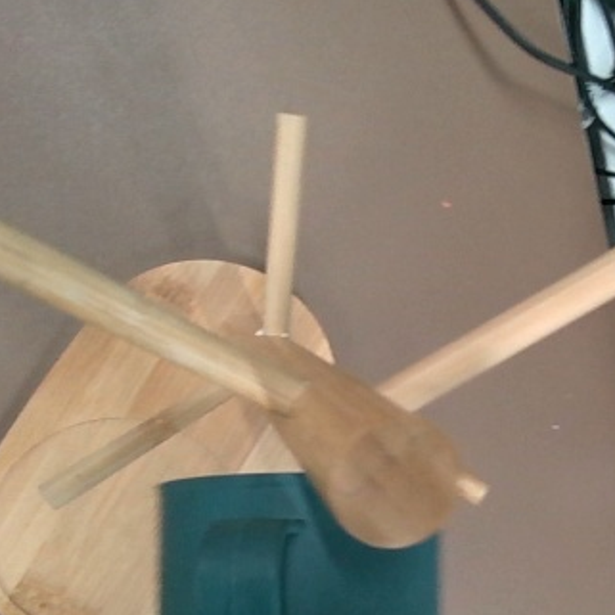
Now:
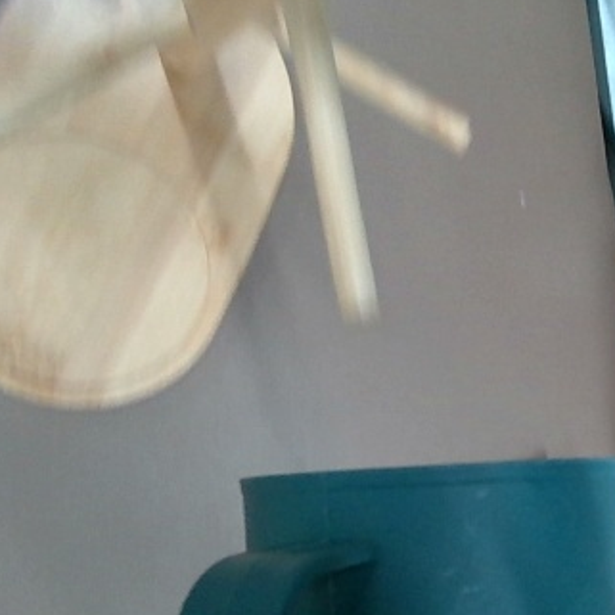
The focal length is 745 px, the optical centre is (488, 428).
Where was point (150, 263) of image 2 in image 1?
hidden
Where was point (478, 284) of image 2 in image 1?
[514, 505]
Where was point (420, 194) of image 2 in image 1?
[456, 431]
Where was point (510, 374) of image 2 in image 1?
[549, 585]
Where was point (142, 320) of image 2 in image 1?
hidden
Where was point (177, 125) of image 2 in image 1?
[229, 401]
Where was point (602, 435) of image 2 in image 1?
out of view
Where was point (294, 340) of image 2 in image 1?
hidden
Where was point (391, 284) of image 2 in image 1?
hidden
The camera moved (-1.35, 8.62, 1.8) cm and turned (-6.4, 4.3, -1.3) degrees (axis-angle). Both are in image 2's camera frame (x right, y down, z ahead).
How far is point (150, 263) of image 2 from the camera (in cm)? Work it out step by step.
Match in image 1: hidden, so can't triangulate
Depth by eye ≈ 37.0 cm
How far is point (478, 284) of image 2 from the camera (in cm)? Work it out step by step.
Match in image 1: (514, 505)
Lens distortion: small
Corrected for the turn = (514, 505) rotated by (6.4, -4.3, 1.3) degrees = (457, 421)
Parallax in y = 421 - 284 = 137 px
Pixels from centre = 421 - 428 = -7 px
Depth = (focal length * move down - pixels from centre * move ahead) / parallax = (745 * 8.62 - (-7) * 1.8) / 137 = (6421.9 - (-12.6)) / 137 = 6434.5 / 137 = 47.0 cm
